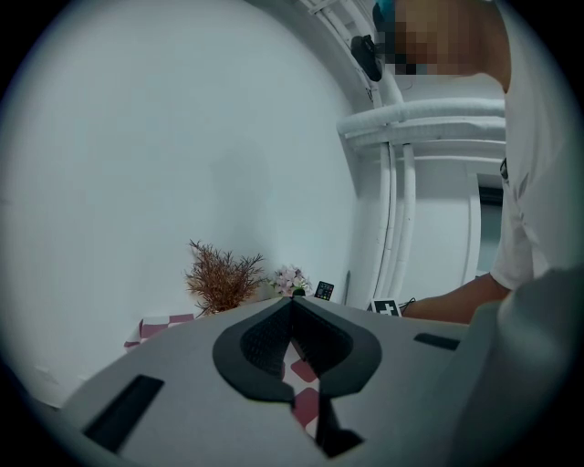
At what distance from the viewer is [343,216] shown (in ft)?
3.593

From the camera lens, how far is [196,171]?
367 mm

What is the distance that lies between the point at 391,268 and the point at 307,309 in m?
1.131

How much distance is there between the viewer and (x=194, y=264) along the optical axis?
0.390 meters

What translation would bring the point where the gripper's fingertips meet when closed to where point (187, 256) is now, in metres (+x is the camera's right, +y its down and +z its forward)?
(-0.335, 0.027, 0.265)

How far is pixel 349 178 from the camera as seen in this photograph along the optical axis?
113.1 centimetres

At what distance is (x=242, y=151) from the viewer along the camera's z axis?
0.463 m

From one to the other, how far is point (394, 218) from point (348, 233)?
0.416 meters

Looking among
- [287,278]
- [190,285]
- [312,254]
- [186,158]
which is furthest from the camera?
[312,254]

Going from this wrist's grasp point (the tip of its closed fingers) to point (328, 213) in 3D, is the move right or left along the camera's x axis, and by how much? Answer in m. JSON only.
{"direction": "right", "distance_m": 0.254}

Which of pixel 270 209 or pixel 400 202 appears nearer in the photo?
pixel 270 209

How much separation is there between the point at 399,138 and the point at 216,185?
130.1 centimetres

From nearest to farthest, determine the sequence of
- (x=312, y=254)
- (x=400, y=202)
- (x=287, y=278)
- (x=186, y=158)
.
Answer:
1. (x=186, y=158)
2. (x=287, y=278)
3. (x=312, y=254)
4. (x=400, y=202)

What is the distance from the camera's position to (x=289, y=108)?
1.935ft

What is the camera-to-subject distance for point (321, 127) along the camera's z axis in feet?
2.610

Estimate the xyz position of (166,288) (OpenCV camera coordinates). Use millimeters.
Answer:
(-391, 181, 329)

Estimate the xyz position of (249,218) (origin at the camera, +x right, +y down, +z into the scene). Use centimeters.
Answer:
(-15.9, -5.0, 51.9)

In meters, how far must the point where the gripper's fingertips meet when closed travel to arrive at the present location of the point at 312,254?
0.736

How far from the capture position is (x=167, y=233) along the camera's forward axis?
1.077 feet

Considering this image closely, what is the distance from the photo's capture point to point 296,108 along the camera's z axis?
2.039 feet

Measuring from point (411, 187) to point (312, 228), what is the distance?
827 millimetres

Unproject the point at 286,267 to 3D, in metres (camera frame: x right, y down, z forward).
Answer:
(-0.019, 0.181, 0.670)

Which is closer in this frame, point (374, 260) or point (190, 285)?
point (190, 285)

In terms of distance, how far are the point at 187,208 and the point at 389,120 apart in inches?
50.49

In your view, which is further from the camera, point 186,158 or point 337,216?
point 337,216

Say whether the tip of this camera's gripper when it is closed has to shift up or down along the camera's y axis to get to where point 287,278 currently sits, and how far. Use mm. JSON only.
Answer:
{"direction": "down", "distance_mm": 137}

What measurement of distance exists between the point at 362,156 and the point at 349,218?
75.3cm
